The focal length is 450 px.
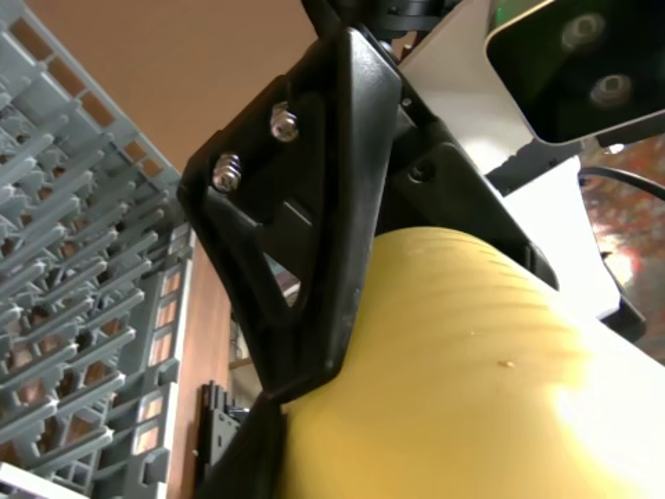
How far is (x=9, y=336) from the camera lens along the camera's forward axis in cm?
35.6

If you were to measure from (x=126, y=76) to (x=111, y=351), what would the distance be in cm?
36.8

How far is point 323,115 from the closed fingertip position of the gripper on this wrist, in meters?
0.065

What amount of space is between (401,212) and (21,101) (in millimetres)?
575

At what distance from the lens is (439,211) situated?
0.145m

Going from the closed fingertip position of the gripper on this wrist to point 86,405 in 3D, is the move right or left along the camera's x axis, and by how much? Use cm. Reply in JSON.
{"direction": "left", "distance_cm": 22.3}

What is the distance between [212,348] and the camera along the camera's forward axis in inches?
26.94

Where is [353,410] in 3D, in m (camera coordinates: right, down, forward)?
(0.003, 0.024, 0.068)

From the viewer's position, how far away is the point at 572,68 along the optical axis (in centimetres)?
12.5

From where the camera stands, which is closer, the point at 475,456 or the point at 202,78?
the point at 475,456

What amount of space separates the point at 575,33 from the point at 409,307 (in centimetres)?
8.8

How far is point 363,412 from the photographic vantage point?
67 millimetres

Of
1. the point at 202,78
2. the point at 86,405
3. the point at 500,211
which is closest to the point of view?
the point at 500,211

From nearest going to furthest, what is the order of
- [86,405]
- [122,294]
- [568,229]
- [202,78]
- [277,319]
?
[277,319]
[568,229]
[86,405]
[122,294]
[202,78]

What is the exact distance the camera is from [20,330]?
0.392 m

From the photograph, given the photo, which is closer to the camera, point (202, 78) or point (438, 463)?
point (438, 463)

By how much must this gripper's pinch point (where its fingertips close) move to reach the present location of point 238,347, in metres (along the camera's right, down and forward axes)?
(-0.153, 0.134, 0.666)

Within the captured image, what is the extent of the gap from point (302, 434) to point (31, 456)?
0.386 meters

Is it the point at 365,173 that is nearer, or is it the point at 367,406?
the point at 367,406

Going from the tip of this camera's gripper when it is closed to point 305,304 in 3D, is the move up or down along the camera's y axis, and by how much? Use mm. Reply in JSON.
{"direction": "up", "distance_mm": 24}

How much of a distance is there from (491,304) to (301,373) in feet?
0.121

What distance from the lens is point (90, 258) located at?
0.483m

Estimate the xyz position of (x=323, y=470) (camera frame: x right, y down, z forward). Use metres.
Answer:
(-0.001, 0.031, 0.064)

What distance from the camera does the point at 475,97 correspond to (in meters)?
0.153

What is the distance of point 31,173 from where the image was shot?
1.547 ft

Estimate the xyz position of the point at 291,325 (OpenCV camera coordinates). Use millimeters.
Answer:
(-7, 14, 81)

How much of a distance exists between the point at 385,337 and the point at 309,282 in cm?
1.7
